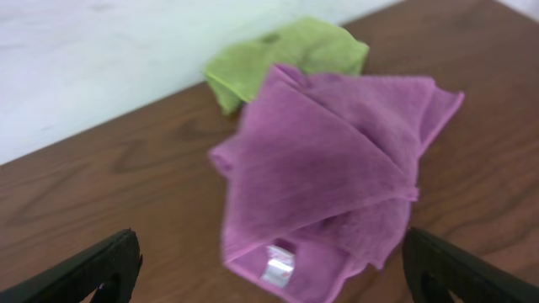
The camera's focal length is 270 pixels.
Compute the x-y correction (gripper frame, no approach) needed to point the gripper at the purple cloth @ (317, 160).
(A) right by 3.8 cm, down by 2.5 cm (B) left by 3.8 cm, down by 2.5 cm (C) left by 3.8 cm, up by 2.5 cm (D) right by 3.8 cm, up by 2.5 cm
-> A
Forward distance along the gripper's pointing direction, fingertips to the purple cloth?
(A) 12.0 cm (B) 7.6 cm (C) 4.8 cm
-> A
